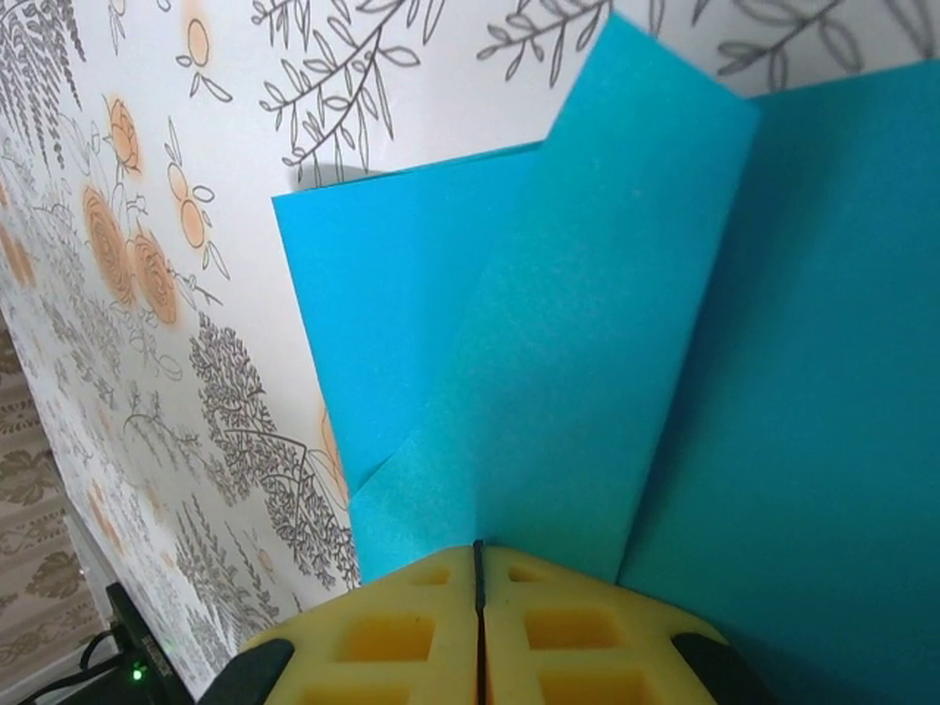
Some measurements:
1. Check whether the teal paper seen at <526, 456> measures more than 6.7 cm from side to side. Yes or no?
No
2. Range to the teal paper seen at <526, 456> in centimeters?
7.9 cm
